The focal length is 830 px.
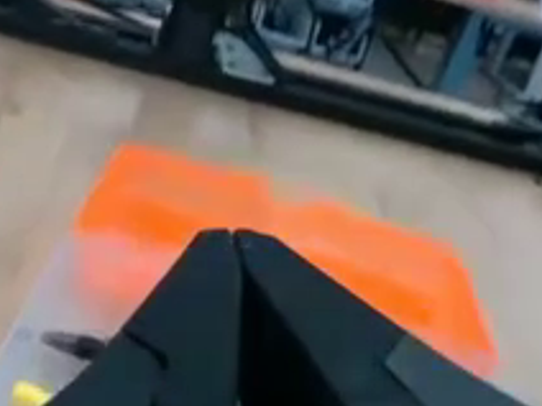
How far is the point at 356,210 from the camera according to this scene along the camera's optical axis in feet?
2.006

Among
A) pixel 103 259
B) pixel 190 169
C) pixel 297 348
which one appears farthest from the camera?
pixel 190 169

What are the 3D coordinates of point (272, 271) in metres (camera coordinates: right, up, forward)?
(0.000, -0.007, 0.092)

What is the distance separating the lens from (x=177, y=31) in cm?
72.3

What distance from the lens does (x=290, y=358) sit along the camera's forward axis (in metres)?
0.079

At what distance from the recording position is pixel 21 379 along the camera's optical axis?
0.342 metres

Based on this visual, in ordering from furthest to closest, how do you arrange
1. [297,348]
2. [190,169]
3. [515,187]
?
1. [515,187]
2. [190,169]
3. [297,348]

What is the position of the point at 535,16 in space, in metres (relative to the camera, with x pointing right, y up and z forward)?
(0.730, 0.527, 2.403)

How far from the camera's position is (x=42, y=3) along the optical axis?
0.698 metres

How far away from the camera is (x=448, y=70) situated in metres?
2.745

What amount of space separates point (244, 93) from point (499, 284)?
0.284 metres

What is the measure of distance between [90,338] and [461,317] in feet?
0.726

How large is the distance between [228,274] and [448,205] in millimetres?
599

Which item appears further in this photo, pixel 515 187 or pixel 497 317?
pixel 515 187

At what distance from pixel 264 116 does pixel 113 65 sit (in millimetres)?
140

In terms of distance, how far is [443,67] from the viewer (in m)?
2.770

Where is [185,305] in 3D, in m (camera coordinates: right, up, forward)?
(-0.009, -0.010, 0.082)

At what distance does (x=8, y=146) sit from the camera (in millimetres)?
517

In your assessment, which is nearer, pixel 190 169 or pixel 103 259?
pixel 103 259

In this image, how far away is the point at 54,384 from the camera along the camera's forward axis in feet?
1.139

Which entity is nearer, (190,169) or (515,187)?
(190,169)

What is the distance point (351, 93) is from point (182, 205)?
1.130ft

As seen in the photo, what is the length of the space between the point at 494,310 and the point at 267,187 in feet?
0.526
